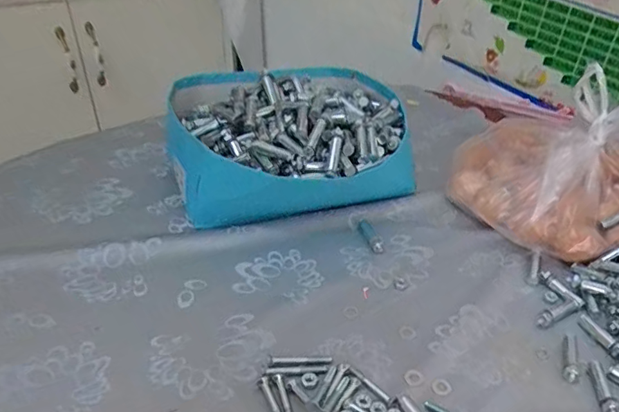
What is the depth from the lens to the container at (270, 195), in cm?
62.8
